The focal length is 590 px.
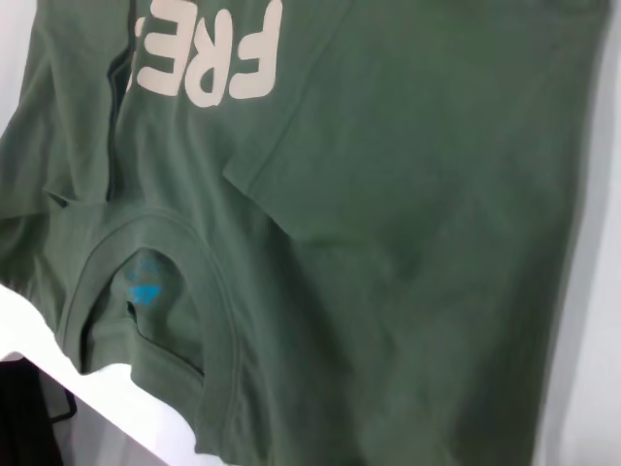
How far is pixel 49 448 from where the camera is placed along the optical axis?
84.1 centimetres

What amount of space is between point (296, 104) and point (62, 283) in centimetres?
25.2

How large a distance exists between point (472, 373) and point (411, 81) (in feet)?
0.38

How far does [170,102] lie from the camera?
35.2 centimetres

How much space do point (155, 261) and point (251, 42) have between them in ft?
0.45

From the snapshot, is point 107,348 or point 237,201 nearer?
point 237,201

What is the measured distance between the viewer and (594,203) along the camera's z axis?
194 mm

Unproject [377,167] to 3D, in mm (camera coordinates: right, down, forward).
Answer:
(26, -28, 245)

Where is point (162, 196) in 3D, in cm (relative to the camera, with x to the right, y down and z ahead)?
(-9.1, -2.2, 34.9)

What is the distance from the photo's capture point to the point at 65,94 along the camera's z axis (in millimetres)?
414

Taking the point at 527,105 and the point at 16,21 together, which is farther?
the point at 16,21

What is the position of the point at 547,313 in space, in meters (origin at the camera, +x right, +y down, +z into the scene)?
(0.079, 0.027, 0.202)

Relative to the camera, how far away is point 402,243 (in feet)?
0.78

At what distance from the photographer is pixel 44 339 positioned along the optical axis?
453 mm

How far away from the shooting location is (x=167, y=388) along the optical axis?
325mm

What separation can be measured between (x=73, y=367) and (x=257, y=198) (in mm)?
225

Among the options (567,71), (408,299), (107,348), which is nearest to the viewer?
(567,71)

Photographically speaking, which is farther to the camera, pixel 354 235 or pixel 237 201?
pixel 237 201

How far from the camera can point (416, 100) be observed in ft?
0.77

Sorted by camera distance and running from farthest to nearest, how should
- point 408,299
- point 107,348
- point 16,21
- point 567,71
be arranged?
1. point 16,21
2. point 107,348
3. point 408,299
4. point 567,71

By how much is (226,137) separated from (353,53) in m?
0.09

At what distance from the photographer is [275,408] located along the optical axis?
0.27 m

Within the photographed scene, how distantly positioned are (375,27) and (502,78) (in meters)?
0.06
